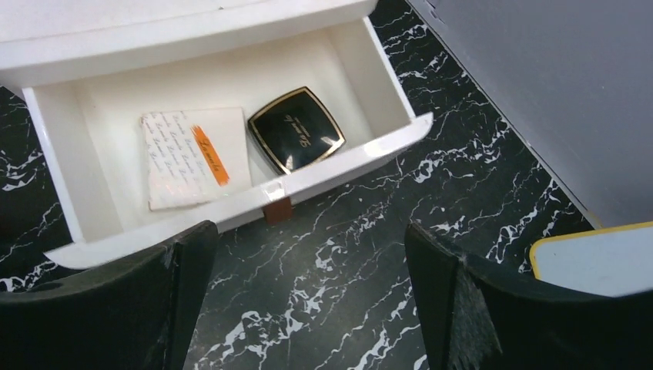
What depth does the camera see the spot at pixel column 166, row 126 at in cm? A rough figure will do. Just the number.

27

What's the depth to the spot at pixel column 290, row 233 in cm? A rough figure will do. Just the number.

44

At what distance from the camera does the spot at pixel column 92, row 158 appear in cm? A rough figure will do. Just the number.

25

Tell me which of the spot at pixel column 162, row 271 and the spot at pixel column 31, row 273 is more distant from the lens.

spot at pixel column 31, row 273

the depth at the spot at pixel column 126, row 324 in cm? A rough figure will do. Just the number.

8

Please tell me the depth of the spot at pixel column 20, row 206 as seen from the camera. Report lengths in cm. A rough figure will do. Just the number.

39

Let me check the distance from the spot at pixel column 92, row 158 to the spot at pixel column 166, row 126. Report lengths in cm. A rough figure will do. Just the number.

6

